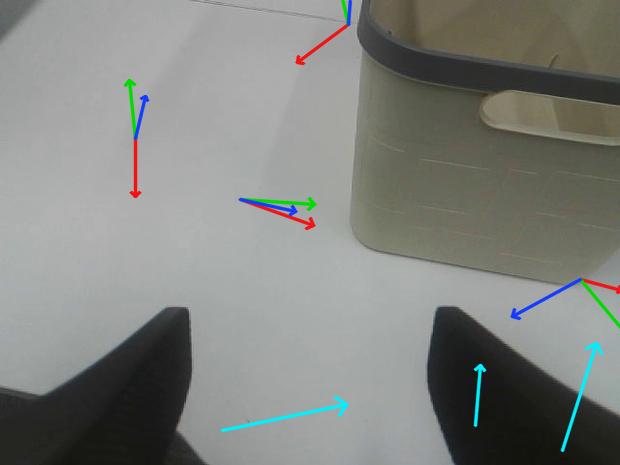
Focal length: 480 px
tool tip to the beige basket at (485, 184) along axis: 0.197 metres
